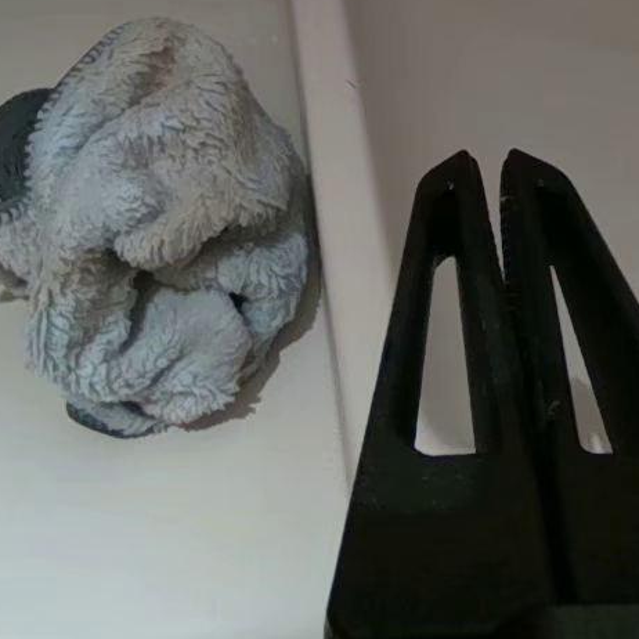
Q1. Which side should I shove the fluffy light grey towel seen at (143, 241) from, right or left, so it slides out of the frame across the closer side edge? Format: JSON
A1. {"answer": "right"}

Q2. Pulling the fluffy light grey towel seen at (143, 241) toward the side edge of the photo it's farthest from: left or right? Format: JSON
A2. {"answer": "right"}

